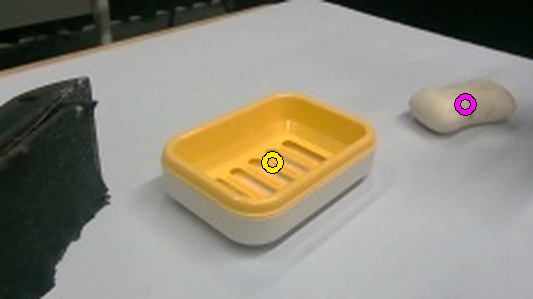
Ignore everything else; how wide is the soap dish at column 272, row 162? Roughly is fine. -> 0.13 meters
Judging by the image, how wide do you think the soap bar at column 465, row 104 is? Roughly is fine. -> 0.04 meters
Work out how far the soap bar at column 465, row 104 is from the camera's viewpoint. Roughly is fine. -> 0.41 meters
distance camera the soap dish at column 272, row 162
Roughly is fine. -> 0.35 meters
